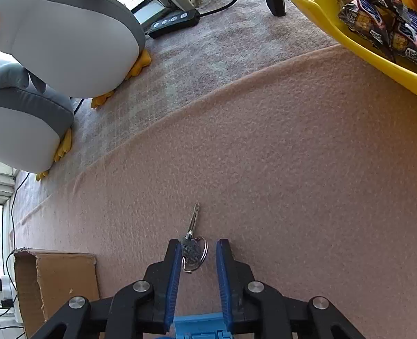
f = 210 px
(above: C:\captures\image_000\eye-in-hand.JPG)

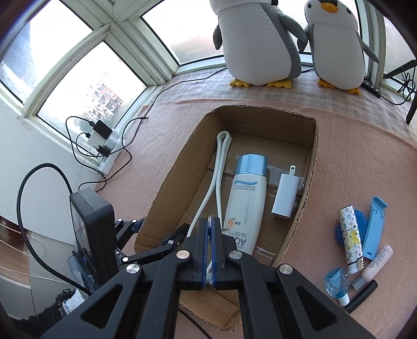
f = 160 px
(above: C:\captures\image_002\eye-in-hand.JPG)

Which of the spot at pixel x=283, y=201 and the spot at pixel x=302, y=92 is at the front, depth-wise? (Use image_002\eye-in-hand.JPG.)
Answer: the spot at pixel x=283, y=201
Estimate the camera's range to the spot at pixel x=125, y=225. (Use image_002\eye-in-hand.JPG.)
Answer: 21.7 centimetres
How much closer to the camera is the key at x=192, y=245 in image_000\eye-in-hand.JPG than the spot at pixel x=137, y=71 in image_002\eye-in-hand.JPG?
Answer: 34.9 centimetres
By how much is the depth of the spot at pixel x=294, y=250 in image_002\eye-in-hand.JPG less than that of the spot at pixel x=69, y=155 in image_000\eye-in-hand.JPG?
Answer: 9.4 centimetres
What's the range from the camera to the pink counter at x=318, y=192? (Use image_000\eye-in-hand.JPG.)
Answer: 10.5 centimetres
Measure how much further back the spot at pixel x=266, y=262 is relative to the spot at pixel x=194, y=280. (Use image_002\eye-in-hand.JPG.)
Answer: 10.5 centimetres
